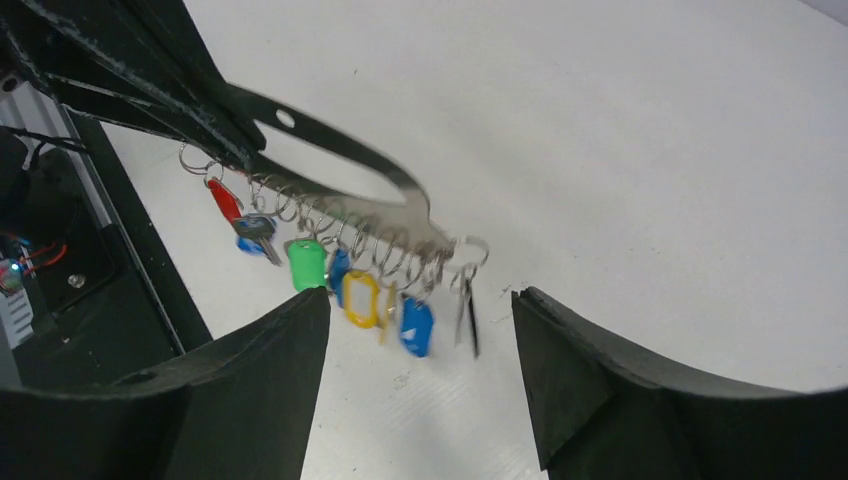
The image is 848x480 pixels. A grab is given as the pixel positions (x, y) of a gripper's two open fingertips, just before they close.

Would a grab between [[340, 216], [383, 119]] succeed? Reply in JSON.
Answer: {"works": true}

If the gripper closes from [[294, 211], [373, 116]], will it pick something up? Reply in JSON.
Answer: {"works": true}

